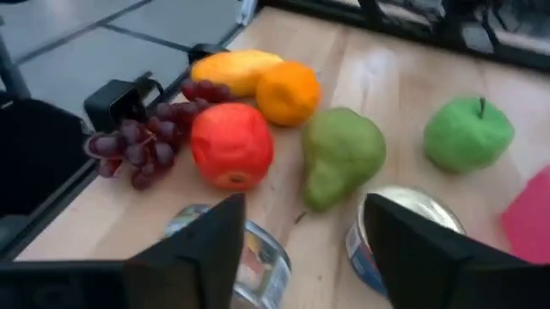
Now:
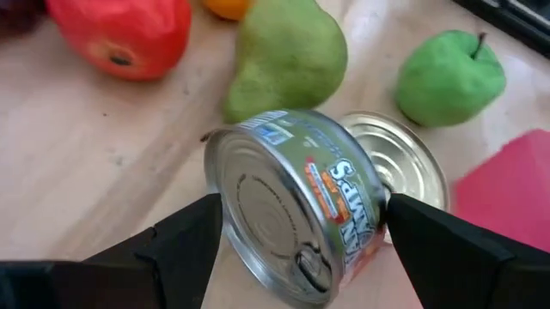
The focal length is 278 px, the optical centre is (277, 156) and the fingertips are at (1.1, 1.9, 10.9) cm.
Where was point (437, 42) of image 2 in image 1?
[449, 110]
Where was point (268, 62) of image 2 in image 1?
[333, 161]
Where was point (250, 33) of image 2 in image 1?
[316, 143]
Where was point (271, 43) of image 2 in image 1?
[332, 148]
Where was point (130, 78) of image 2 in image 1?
[241, 189]
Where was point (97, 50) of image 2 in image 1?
[223, 177]
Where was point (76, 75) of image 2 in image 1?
[202, 190]
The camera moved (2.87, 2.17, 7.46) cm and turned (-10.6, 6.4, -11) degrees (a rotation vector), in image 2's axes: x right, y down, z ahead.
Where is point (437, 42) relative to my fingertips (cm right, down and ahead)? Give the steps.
In image 1: (449, 110)
Lens distortion: small
Without the rotation = (449, 110) rotated by (10.6, -6.4, 11) degrees = (424, 91)
Shift in y = 91 − 42 = 49 px
Pixels from centre = 91 − 156 = -65 px
Depth = (focal length × move down − pixels from centre × move ahead) / shift = (278 × 2.17 − (-65) × 7.46) / 49 = (603.26 − (-484.9)) / 49 = 1088.16 / 49 = 22.2 cm
Right of the camera ≈ 12.9 cm
Down from the camera ≈ -9.2 cm
Offset = (right, down, depth) − fingertips = (12.9, -9.2, 22.2) − (1.1, 1.9, 10.9) = (11.8, -11.1, 11.3) cm
Between the fingers? no
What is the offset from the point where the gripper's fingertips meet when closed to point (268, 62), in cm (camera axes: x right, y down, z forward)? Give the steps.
In image 1: (333, 161)
Lens distortion: small
Without the rotation = (333, 161) rotated by (10.6, -6.4, 11) degrees = (305, 117)
Shift in y = 117 − 62 = 55 px
Pixels from centre = 117 − 156 = -39 px
Depth = (focal length × move down − pixels from centre × move ahead) / shift = (278 × 2.17 − (-39) × 7.46) / 55 = (603.26 − (-290.94)) / 55 = 894.2 / 55 = 16.3 cm
Right of the camera = (x − centre x) × depth / focal length = (268 − 277) × 16.3 / 278 = -0.5 cm
Down from the camera = (y − centre y) × depth / focal length = (62 − 156) × 16.3 / 278 = -5.5 cm
Offset = (right, down, depth) − fingertips = (-0.5, -5.5, 16.3) − (1.1, 1.9, 10.9) = (-1.6, -7.4, 5.4) cm
Between the fingers? no
